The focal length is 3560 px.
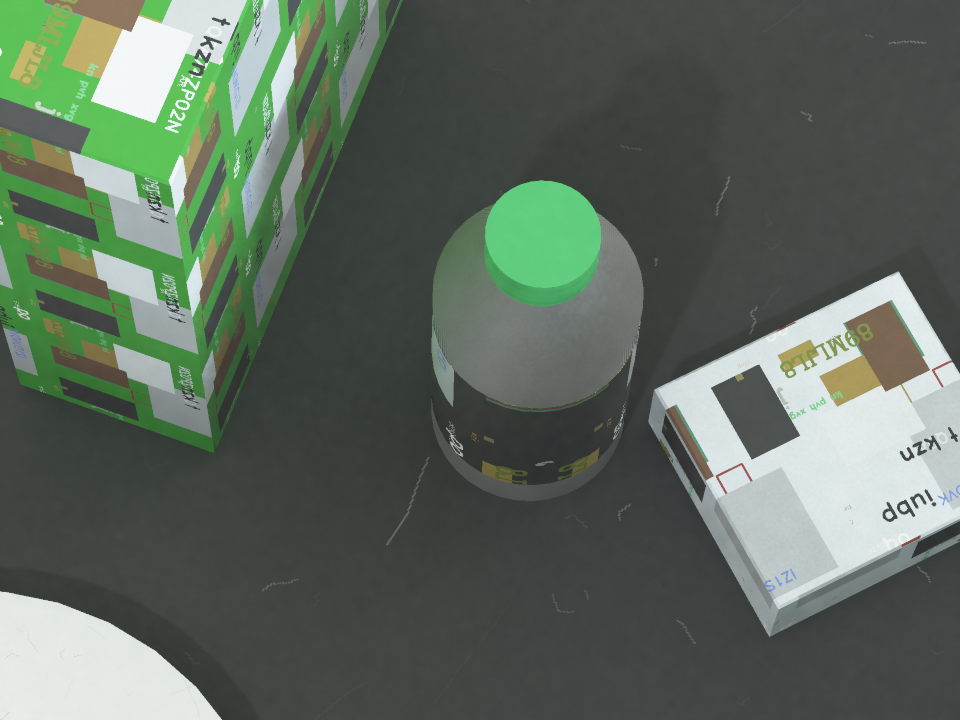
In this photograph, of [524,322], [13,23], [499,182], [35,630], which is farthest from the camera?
[499,182]

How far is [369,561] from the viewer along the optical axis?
1029 mm

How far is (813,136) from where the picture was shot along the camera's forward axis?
3.539 ft

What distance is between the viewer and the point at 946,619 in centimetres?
102.6

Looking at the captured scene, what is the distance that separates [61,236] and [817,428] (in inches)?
9.15

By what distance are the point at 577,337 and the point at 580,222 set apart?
1.37 inches

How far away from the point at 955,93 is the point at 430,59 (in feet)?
0.53

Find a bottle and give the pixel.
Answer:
(533, 342)

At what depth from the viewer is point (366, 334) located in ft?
3.46

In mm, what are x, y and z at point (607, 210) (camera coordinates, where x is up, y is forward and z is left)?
(45, 1069, -38)

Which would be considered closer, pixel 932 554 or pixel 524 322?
pixel 524 322

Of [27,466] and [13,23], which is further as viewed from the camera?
[27,466]

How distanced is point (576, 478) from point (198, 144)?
20.5 centimetres

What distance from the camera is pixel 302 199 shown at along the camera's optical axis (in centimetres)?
103.8

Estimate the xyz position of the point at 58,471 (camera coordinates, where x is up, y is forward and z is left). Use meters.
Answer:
(-0.032, 1.038, 0.123)

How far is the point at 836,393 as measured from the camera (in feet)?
3.34

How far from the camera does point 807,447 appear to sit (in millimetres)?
1013

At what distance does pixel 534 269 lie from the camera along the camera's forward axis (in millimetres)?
917
